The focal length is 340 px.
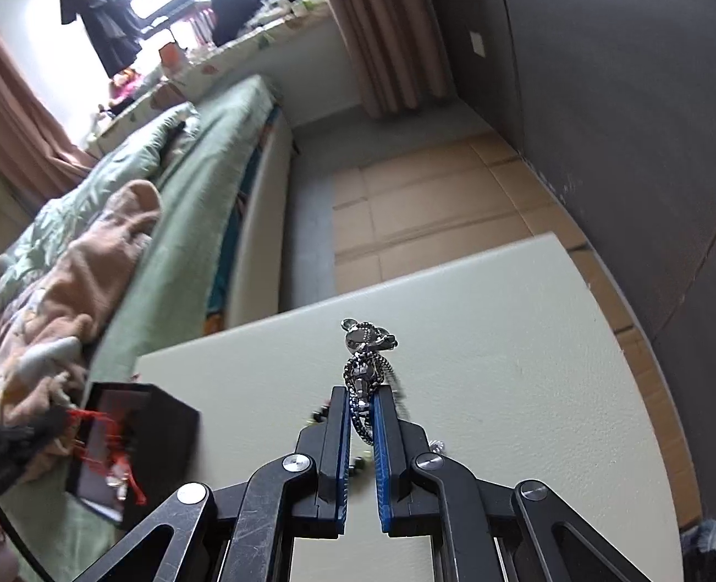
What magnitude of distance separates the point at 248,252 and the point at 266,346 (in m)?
0.49

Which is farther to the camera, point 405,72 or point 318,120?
point 318,120

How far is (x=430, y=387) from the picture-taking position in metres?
0.21

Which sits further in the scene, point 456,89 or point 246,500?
point 456,89

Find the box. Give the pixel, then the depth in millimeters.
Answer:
(154, 444), 199 millimeters

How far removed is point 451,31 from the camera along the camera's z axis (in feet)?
3.53

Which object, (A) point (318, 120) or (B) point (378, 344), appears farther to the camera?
(A) point (318, 120)

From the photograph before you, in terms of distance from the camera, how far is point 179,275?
460 millimetres

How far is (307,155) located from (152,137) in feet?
2.79

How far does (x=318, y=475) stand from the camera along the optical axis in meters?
0.07

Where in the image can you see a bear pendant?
(364, 342)

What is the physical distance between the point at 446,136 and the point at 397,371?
4.091 ft

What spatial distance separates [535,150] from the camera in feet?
2.84

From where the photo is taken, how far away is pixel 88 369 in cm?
35.4

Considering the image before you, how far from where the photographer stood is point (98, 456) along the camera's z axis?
21.7 cm

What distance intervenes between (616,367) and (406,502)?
0.18 m

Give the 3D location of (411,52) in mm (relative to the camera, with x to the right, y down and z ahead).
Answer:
(230, -1040, 1195)

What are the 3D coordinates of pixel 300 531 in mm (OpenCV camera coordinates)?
(-13, 54, 62)

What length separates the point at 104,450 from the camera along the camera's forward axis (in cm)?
22.3

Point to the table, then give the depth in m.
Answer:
(518, 345), 0.201 m
